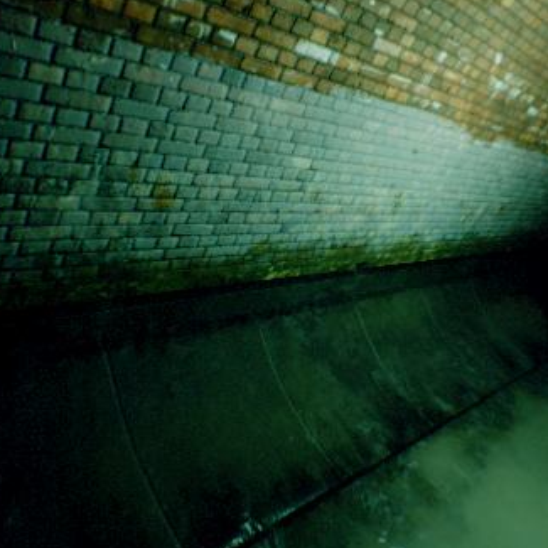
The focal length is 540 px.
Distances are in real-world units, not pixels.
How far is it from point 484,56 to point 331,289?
7.80ft

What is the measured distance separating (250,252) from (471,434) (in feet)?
9.11

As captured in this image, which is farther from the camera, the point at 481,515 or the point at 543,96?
the point at 543,96

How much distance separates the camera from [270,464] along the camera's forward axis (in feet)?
11.9

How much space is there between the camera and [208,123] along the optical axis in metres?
3.01

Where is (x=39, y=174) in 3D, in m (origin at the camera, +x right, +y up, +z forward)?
(-1.09, 0.48, 2.64)

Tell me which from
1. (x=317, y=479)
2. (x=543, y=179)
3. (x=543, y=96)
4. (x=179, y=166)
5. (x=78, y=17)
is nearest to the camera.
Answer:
(x=78, y=17)

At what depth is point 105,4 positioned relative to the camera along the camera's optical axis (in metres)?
2.27

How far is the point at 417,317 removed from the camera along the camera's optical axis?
577 centimetres

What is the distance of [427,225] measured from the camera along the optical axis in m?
5.60

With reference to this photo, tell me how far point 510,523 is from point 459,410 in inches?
41.2

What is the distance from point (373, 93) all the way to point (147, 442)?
2.69 meters

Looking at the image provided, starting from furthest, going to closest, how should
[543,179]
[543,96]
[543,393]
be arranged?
[543,179], [543,393], [543,96]

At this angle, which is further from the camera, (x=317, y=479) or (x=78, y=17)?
(x=317, y=479)

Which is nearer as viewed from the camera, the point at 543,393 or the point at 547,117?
the point at 547,117

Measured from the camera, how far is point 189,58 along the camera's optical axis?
267cm

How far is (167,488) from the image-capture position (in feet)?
10.5

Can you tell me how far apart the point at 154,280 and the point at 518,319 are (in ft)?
18.3

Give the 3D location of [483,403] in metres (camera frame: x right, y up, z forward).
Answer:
(2.17, -1.33, 5.50)

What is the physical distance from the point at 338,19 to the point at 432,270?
3.79 metres

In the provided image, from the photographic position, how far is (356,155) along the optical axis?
13.3 ft

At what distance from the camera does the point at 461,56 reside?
3953 mm

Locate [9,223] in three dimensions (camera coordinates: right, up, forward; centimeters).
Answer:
(-126, 26, 272)
